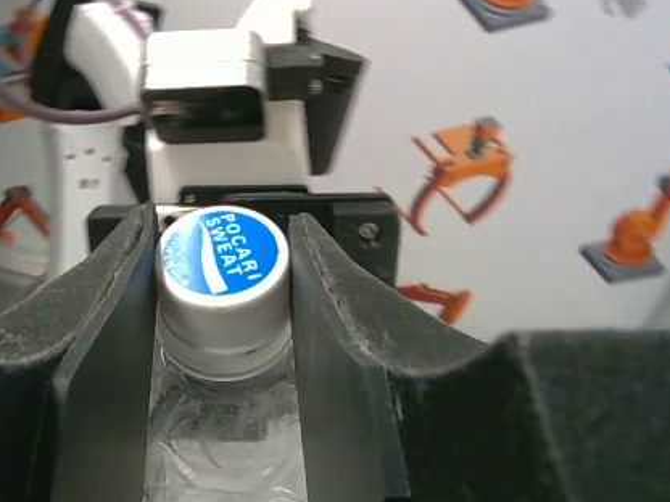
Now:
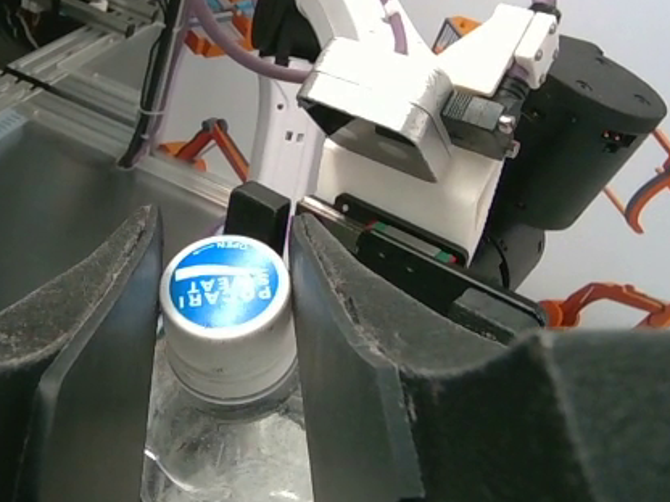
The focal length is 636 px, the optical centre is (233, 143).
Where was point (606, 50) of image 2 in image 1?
[370, 77]
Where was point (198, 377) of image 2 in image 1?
moved
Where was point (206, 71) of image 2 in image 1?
[2, 138]
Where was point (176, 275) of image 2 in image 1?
moved
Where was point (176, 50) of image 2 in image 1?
out of view
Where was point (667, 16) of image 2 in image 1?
[412, 44]
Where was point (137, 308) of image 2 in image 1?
on the gripper
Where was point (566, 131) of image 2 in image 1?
moved
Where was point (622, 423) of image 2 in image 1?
on the gripper
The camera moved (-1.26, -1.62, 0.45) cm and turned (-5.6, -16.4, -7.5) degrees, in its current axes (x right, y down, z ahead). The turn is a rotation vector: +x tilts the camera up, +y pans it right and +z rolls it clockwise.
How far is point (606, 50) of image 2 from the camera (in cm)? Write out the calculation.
In image 1: (370, 77)
Lens distortion: small
Without the rotation = (370, 77) rotated by (5.6, 16.4, 7.5) degrees = (596, 36)
Disparity in y = 36 - 50 = -14 px
Pixels from centre = 36 - 143 = -107 px
Depth = (focal length * move down - pixels from centre * move ahead) / disparity = (636 * (-1.62) - (-107) * 0.45) / (-14) = (-1030.32 - (-48.15)) / (-14) = -982.17 / (-14) = 70.2 cm
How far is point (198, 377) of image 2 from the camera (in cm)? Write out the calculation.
In image 1: it moved, so can't triangulate
Depth by eye ~ 13.4 cm
